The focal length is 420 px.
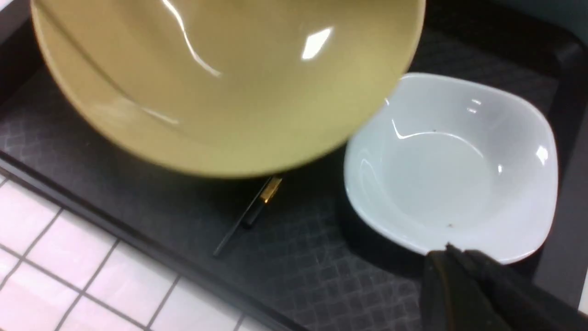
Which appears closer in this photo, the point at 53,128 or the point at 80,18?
the point at 80,18

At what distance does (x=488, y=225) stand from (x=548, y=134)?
7.0cm

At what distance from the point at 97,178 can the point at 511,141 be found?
28.1 centimetres

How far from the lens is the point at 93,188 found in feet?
0.93

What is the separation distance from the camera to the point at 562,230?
0.25 m

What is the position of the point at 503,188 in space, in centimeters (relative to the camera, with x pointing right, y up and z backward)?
(13.1, -1.0, -27.3)

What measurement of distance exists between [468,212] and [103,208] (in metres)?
0.24

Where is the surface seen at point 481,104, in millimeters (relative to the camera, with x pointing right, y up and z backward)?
(122, 47, -284)

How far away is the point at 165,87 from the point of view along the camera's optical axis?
0.25 m

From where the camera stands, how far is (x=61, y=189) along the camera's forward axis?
0.932 ft

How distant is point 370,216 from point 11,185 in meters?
0.24

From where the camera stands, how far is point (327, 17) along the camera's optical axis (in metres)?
0.26

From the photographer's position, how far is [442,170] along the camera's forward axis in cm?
28.5

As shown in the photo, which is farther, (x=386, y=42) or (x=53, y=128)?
(x=53, y=128)

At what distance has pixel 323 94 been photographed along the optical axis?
246mm

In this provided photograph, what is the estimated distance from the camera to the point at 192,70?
26.2 cm

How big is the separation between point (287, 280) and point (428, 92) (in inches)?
6.25

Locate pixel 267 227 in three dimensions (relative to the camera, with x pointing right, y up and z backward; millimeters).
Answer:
(-23, -35, -272)

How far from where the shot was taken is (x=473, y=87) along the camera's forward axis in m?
0.28

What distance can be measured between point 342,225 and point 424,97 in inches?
4.18
